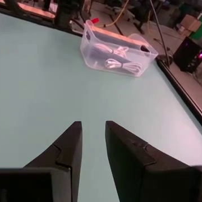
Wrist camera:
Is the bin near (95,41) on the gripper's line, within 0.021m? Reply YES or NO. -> NO
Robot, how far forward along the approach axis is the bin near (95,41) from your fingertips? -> approximately 38.5cm
